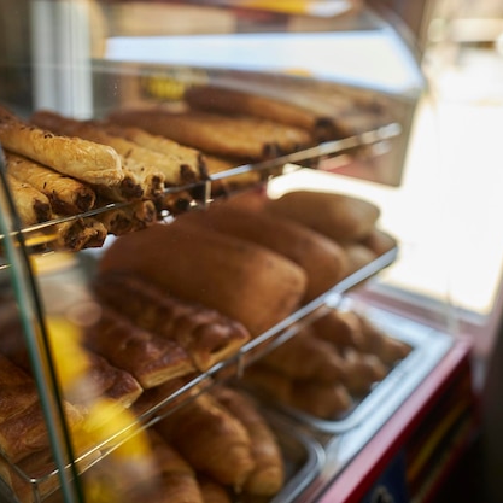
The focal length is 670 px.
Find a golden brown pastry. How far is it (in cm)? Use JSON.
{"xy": [212, 272], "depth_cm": 60.9}
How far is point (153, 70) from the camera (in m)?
0.68
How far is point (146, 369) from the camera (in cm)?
50.3
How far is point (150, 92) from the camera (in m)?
0.67
